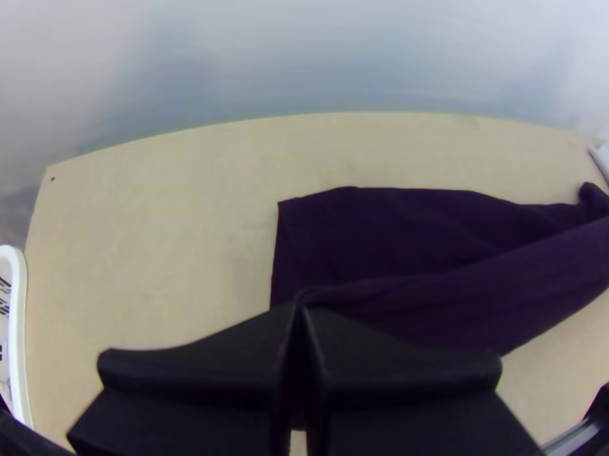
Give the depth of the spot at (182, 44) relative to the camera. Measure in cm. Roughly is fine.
32 centimeters
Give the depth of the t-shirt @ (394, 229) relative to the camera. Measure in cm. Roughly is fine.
25 centimeters
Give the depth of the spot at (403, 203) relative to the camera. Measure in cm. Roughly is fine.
27 centimeters
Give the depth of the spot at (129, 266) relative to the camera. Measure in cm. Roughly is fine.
23 centimeters
